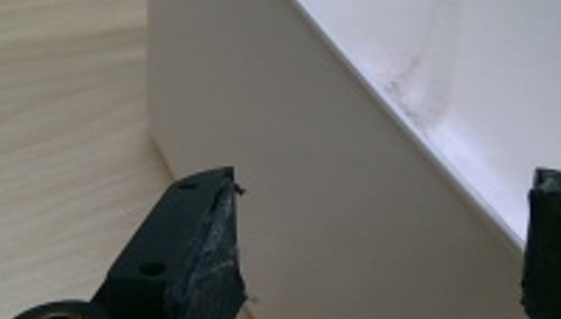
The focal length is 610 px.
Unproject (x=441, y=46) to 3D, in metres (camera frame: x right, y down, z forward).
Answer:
(0.093, -0.065, 0.348)

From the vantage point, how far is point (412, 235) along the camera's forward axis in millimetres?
149

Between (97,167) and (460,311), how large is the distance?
20.4 cm

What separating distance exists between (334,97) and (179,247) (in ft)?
0.309

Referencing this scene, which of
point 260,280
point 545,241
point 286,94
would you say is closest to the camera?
point 545,241

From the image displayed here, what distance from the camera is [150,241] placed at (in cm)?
8.3

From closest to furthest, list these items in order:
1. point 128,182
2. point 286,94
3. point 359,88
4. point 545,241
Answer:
point 545,241, point 359,88, point 286,94, point 128,182

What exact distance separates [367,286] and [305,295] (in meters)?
0.037

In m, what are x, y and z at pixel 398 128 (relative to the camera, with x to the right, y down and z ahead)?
(0.027, -0.007, 0.139)

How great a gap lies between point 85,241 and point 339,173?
0.459 ft

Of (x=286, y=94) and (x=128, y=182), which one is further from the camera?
(x=128, y=182)

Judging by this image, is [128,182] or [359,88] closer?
[359,88]

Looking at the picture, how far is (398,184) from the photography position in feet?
0.488

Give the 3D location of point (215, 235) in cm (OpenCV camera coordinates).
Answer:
(-0.9, 1.1, 8.8)

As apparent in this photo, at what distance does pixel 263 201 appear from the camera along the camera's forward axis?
0.715 ft

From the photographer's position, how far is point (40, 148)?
0.296 metres

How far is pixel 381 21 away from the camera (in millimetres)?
347

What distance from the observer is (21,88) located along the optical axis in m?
0.320

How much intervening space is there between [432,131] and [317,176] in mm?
184

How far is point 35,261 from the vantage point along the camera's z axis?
25.6 centimetres

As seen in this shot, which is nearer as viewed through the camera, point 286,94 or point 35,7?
point 286,94

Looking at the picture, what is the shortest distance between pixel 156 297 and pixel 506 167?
0.944 ft

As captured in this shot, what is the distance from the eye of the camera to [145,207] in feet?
0.935
